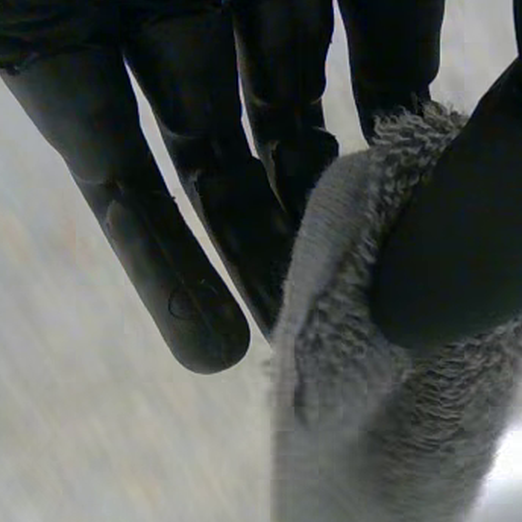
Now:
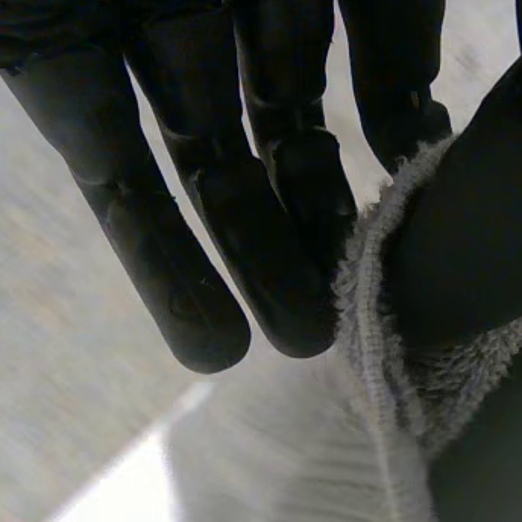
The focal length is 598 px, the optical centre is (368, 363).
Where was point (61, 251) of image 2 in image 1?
[166, 437]
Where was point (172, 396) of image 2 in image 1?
out of view
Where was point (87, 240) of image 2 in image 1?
[190, 432]
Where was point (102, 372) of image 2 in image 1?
out of view
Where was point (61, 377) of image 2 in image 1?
out of view
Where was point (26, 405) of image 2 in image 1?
out of view
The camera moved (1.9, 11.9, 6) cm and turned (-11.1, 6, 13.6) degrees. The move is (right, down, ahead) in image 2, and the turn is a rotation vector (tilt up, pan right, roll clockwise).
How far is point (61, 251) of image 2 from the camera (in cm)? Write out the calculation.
Match in image 1: (166, 437)
Lens distortion: small
Corrected for the turn = (166, 437) rotated by (11.1, -6, -13.6) degrees = (107, 377)
Disparity in y = 377 - 251 = 126 px
Pixels from centre = 377 - 363 = 14 px
Depth = (focal length · move down - pixels from centre · move ahead) / disparity = (598 · 11.9 - 14 · 6) / 126 = (7116.2 - 84) / 126 = 7032.2 / 126 = 55.8 cm
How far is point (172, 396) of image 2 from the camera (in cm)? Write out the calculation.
Match in image 1: out of view, so can't triangulate
Depth by eye ≈ 61.6 cm
